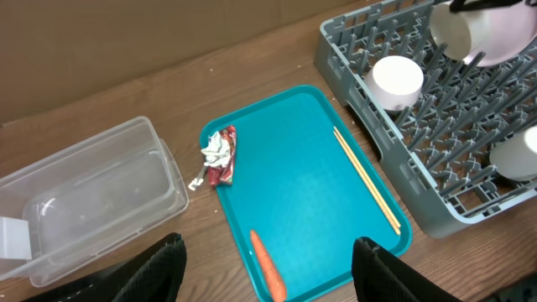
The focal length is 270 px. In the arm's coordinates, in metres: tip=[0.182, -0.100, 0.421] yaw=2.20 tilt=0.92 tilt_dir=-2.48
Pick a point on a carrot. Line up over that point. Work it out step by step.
Carrot: pixel (273, 278)
Where the gripper would land: (279, 278)
Gap right in the picture ≈ -0.010 m
Gap up in the picture ≈ 0.001 m
Picture right, in the arm's axes = (cos(yaw), sin(yaw)) = (cos(2.20), sin(2.20)) = (-0.589, 0.808)
Picture up, in the arm's axes = (-sin(yaw), cos(yaw)) = (-0.808, -0.589)
Move = gap right * picture right + gap up * picture up = -0.010 * (-0.589, 0.808) + 0.001 * (-0.808, -0.589) = (0.005, -0.009) m
New position = tip + move = (0.182, -0.100) + (0.005, -0.009) = (0.187, -0.109) m
Distance to move = sqrt(0.005^2 + (-0.009)^2) = 0.010 m
Lined up before the move (within 0.02 m)? 0.010 < 0.02, so yes
